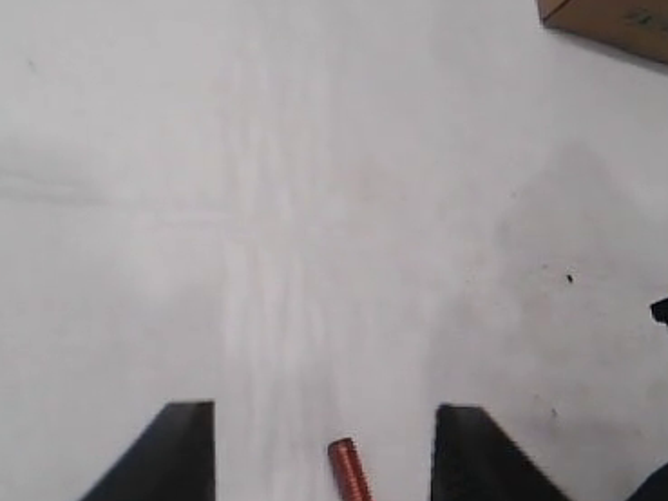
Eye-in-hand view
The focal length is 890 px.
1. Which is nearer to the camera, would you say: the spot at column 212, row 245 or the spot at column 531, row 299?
spot at column 212, row 245
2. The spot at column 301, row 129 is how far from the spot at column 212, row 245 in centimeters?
6.4
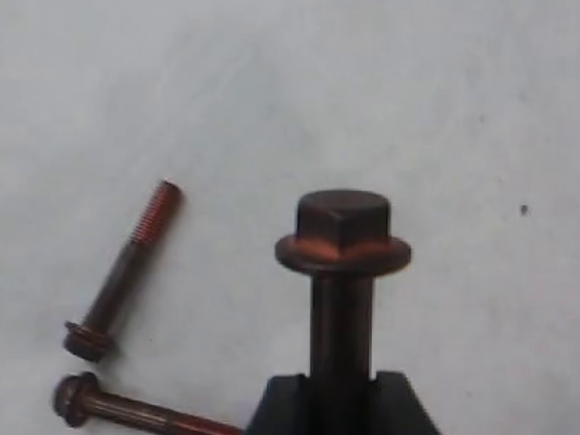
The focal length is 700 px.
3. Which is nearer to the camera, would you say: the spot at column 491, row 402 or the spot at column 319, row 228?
spot at column 319, row 228
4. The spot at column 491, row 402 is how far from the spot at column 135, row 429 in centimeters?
13.8
